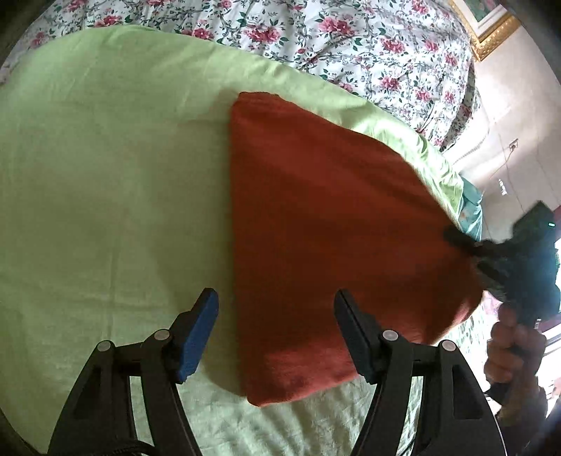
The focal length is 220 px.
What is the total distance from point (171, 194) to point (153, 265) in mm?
63

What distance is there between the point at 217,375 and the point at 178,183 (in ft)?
0.526

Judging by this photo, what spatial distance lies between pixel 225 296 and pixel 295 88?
0.296m

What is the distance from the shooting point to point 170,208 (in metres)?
0.163

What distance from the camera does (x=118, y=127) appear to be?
0.151m

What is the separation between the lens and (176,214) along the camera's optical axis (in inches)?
6.44

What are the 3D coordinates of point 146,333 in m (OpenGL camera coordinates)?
(-0.092, -0.071, -0.119)

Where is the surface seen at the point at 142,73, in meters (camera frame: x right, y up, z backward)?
(-0.158, 0.186, -0.161)

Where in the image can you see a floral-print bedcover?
(351, 39)

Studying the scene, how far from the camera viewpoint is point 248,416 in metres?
0.123

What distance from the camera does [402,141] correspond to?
1.244ft

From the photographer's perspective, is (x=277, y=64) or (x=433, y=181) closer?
(x=277, y=64)

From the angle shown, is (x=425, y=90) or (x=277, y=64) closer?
(x=277, y=64)

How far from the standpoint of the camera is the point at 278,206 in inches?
6.95

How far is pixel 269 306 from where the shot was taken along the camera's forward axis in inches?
5.85

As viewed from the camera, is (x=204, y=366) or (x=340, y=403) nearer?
(x=204, y=366)

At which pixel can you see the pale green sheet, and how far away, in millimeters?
(105, 175), 139 millimeters

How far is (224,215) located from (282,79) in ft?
0.761

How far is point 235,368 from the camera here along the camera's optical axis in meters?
0.138
